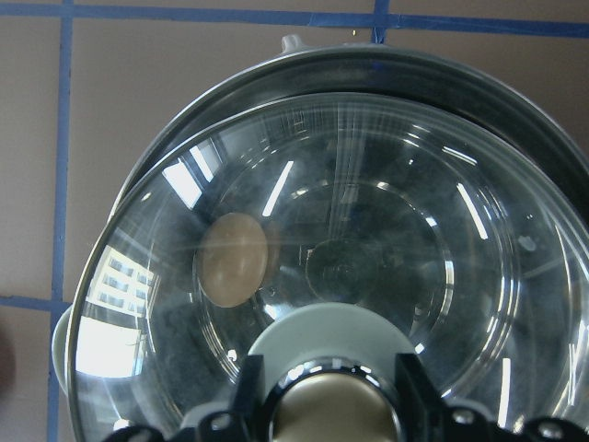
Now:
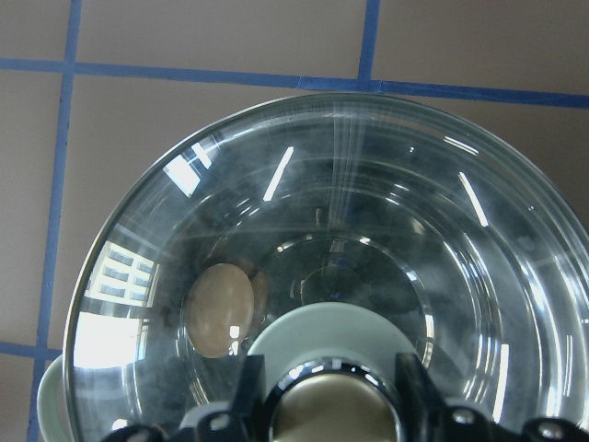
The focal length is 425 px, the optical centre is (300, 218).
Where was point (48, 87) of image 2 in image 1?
[47, 34]
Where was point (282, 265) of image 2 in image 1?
[295, 216]
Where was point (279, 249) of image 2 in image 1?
[293, 195]
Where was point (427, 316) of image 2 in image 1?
[448, 263]
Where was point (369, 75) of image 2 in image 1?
[386, 8]
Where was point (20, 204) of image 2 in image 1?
[27, 158]
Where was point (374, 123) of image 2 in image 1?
[395, 51]
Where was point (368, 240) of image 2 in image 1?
[385, 185]
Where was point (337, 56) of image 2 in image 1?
out of view
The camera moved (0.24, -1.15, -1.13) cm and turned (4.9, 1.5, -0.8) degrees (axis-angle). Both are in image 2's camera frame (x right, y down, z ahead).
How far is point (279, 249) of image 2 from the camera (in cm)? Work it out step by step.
Same point in image 1: (293, 195)
Lens distortion: small
With the camera's turn undone = (293, 195) rotated by (-4.9, -1.5, 0.8) degrees = (282, 231)
Disparity in y = 231 − 249 = -18 px
Pixels from centre = 231 − 218 = 13 px
Depth = (focal length × move down − pixels from centre × move ahead) ÷ disparity = (425 × (-1.15) − 13 × (-1.13)) ÷ (-18) = (-488.75 − (-14.69)) ÷ (-18) = -474.06 ÷ (-18) = 26.3 cm
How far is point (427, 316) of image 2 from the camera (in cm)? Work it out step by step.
Same point in image 1: (448, 263)
Lens distortion: small
With the camera's turn undone = (448, 263) rotated by (-4.9, -1.5, 0.8) degrees = (437, 302)
Disparity in y = 302 − 316 = -14 px
Pixels from centre = 302 − 218 = 84 px
Depth = (focal length × move down − pixels from centre × move ahead) ÷ disparity = (425 × (-1.15) − 84 × (-1.13)) ÷ (-14) = (-488.75 − (-94.92)) ÷ (-14) = -393.83 ÷ (-14) = 28.1 cm
